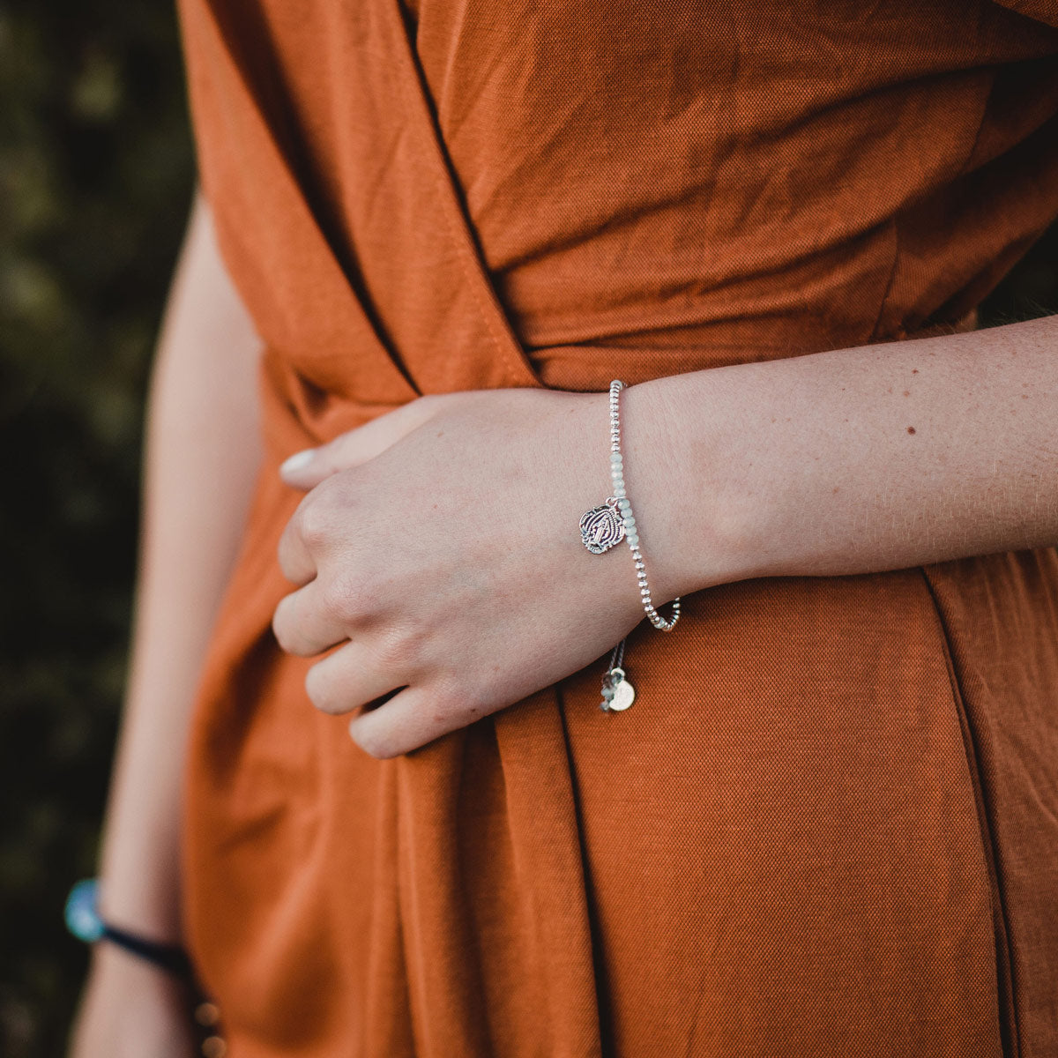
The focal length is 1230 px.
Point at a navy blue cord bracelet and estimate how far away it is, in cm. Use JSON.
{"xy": [130, 942], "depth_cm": 44.2}
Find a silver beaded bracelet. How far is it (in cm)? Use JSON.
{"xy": [607, 538], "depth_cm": 31.3}
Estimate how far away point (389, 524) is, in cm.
31.9
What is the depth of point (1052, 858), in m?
0.329
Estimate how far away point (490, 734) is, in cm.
34.7
